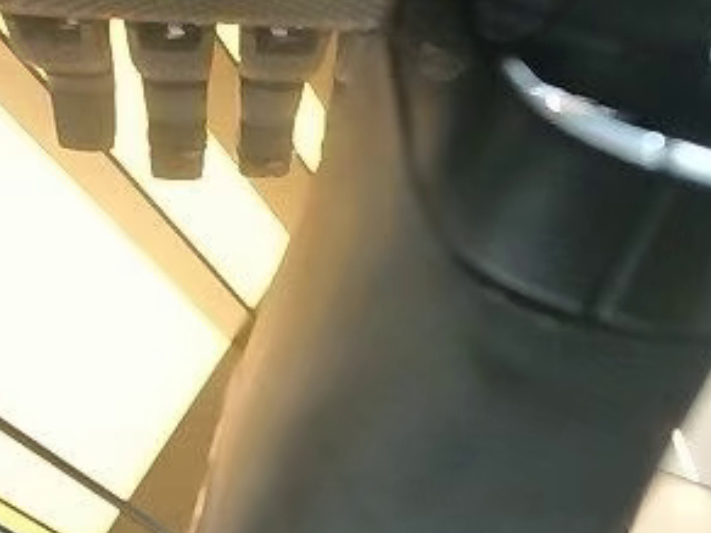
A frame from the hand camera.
I'd like the distance from the camera to the spot at pixel (648, 64). 0.061m
the depth at the spot at pixel (234, 456)? 0.088m
So how much further back is the spot at pixel (159, 32) than the spot at pixel (512, 356), then? 0.039m
What's the as-the-crow-flies distance from the spot at pixel (191, 15) to the spot at pixel (648, 64)? 0.043m
If I'm looking through this camera, how far away is the spot at pixel (191, 15)? 0.074m
I'm checking: the spot at pixel (290, 315) further than 0.05m from the camera? True or false? true
Give the depth of the spot at pixel (407, 93) relative to the camera. 0.061m
